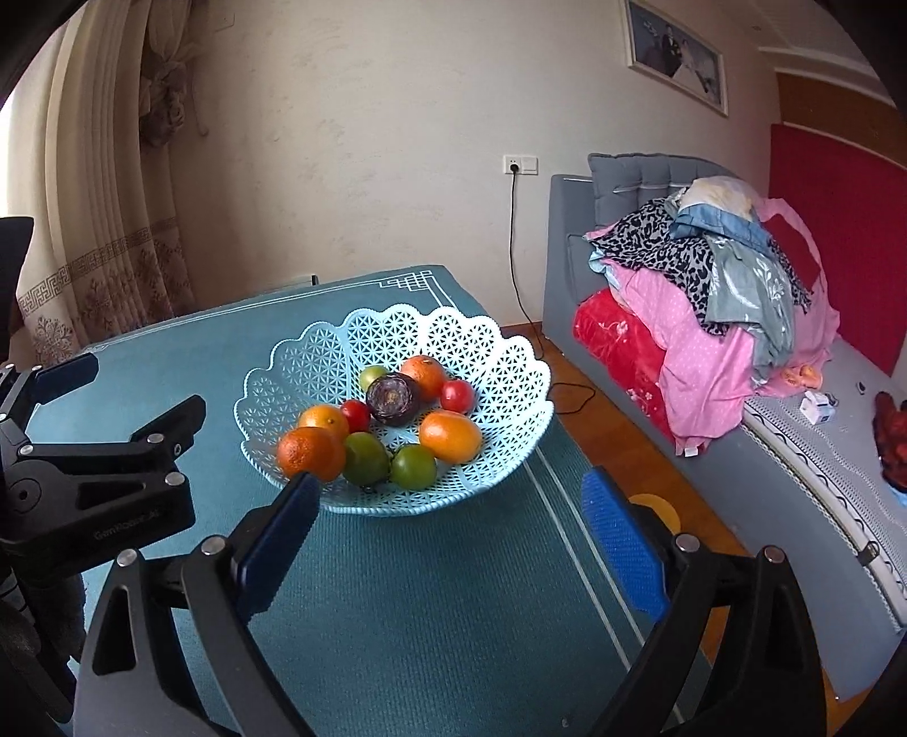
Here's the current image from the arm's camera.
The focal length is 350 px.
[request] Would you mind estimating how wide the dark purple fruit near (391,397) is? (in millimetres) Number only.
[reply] 40
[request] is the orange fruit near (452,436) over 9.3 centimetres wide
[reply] no
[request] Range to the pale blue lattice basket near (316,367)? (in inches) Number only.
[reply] 11.3
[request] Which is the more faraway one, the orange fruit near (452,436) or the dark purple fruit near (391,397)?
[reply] dark purple fruit
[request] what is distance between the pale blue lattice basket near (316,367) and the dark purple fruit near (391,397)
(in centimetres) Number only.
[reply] 8.2
